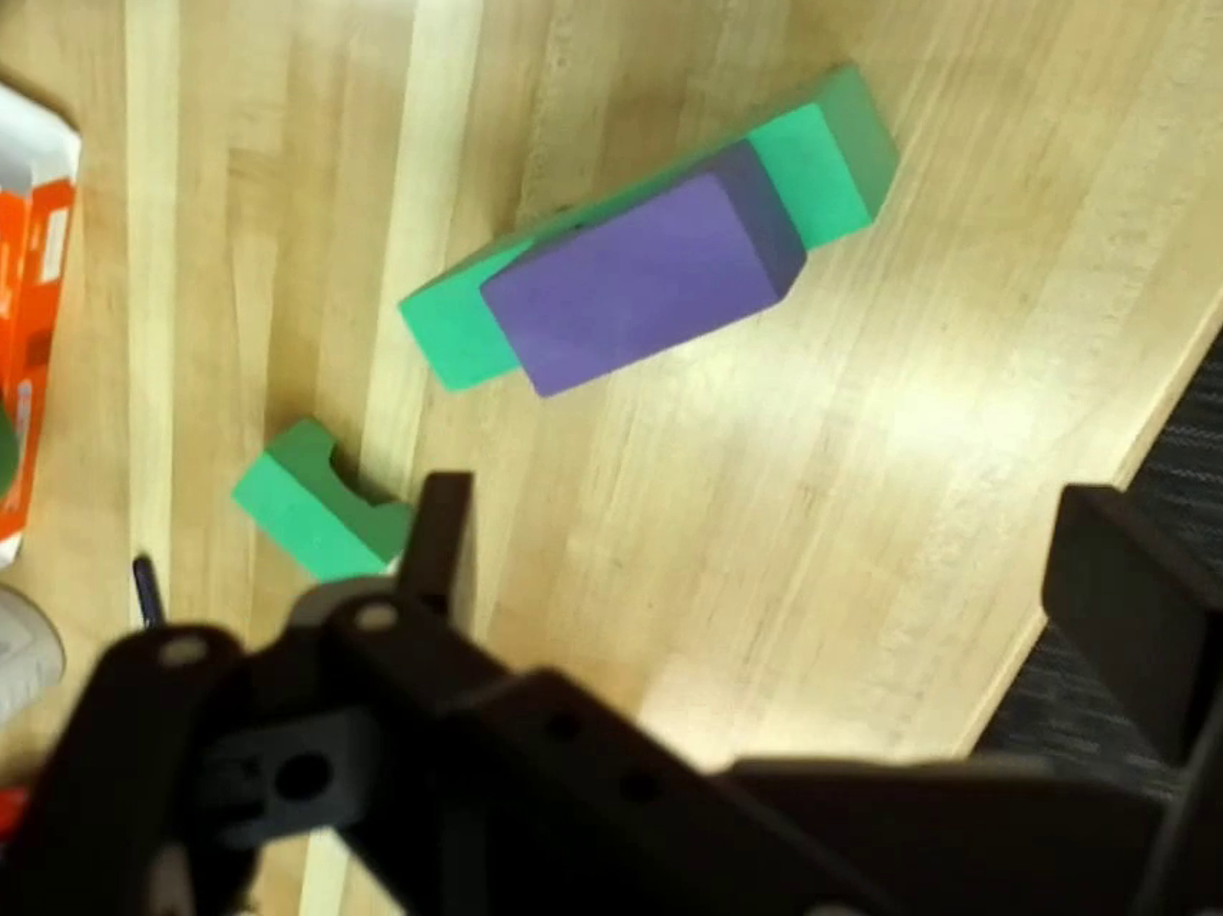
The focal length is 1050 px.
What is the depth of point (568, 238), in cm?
28.0
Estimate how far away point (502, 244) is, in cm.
36.4
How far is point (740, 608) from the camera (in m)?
0.440
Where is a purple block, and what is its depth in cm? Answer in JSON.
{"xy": [653, 275], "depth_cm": 26.7}
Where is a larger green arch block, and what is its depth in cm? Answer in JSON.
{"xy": [825, 146], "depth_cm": 27.4}
